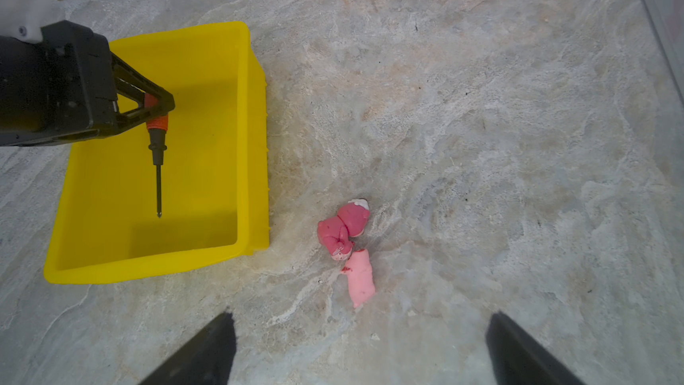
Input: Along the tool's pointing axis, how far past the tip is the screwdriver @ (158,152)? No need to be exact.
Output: approximately 19 cm
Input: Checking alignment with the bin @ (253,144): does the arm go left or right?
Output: left
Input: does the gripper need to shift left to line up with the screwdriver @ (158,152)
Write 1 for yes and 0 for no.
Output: 1
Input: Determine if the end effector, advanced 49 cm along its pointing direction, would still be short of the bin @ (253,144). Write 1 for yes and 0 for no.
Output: 0
